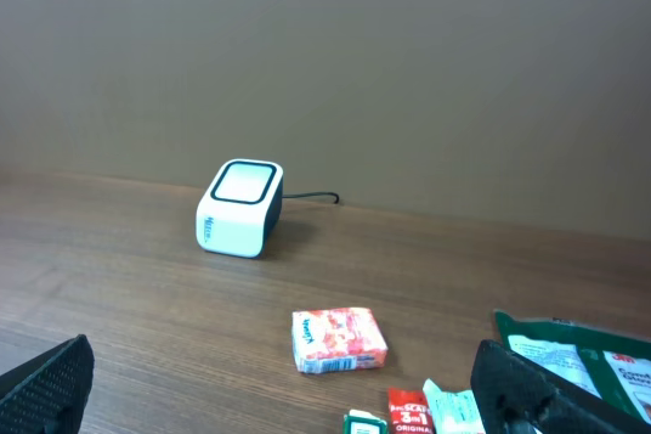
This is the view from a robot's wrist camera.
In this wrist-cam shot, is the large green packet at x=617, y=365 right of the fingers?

yes

